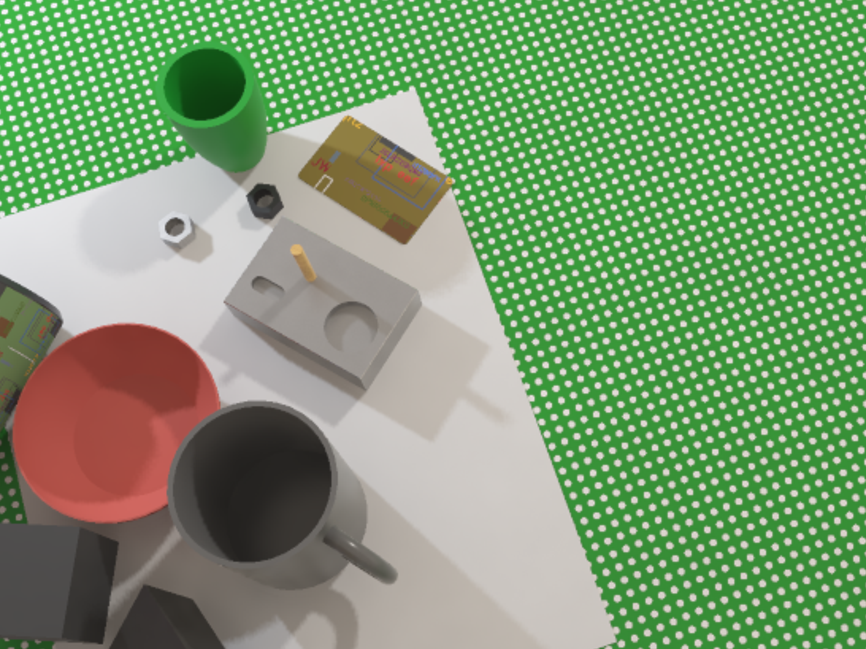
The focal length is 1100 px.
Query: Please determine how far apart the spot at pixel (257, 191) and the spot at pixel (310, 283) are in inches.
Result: 3.2 inches.
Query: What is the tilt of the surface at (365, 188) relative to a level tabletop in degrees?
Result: 0 deg.
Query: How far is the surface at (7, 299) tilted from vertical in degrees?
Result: 52 deg.
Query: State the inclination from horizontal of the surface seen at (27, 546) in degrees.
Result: 0 deg.
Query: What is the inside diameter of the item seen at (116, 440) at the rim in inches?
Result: 4.5 inches.
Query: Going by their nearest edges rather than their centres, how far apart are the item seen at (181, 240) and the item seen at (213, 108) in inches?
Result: 1.4 inches.
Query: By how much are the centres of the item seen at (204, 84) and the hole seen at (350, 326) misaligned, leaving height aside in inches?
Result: 6.1 inches.
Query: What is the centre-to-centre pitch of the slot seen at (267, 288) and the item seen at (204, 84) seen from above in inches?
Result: 4.4 inches.
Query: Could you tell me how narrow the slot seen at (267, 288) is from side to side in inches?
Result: 0.4 inches.
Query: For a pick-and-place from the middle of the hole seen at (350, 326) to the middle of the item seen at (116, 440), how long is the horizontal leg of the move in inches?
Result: 5.5 inches.
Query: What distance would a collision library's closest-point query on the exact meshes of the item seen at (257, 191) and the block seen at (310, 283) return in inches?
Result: 0.6 inches.
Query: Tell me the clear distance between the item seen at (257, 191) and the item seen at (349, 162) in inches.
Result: 0.6 inches.
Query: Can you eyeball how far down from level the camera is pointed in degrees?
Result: 70 deg.
